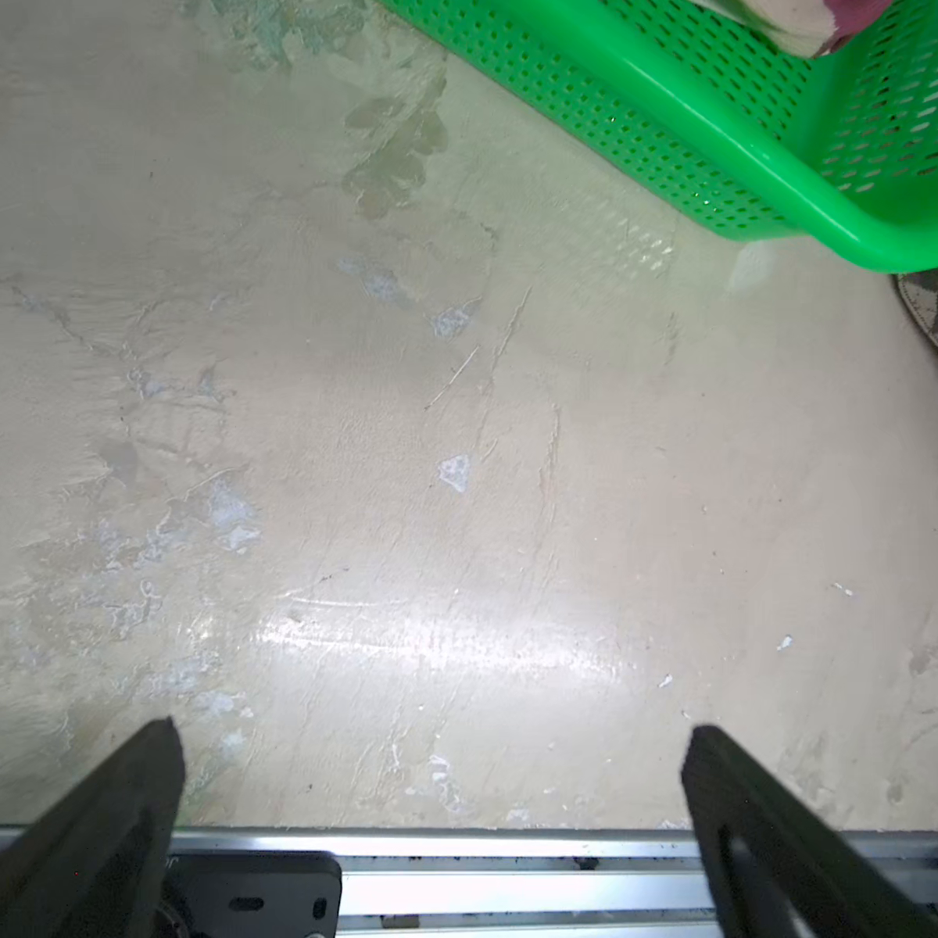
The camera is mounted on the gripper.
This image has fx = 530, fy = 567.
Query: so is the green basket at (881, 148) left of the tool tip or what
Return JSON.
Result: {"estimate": false}
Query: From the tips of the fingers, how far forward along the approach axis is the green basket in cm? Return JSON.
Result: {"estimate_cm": 22.4}
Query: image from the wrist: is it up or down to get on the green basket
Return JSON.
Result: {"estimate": "up"}
